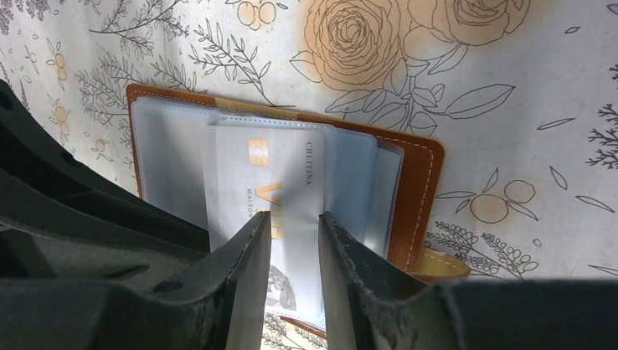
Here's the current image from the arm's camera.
Operator: The spot at (496, 29) and the spot at (263, 56): how much farther off is the second one?
a) 0.013m
b) 0.023m
c) 0.041m
Robot: c)
Operator: The spot at (553, 200) and the spot at (76, 105): how much farther off is the second one?
a) 0.110m
b) 0.072m
Robot: a)
Operator: The spot at (400, 261) and the spot at (290, 314): how much farther off is the second one?
a) 0.046m
b) 0.027m
c) 0.134m
d) 0.079m
Robot: b)
